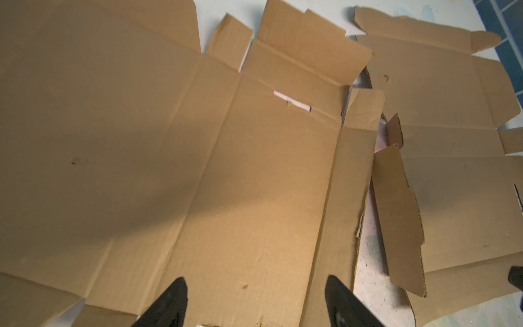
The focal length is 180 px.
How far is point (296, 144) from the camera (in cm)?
24.6
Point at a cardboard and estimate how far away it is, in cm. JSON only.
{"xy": [451, 98], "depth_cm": 34.3}
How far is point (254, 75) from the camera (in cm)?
25.1
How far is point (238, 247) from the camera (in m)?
0.20
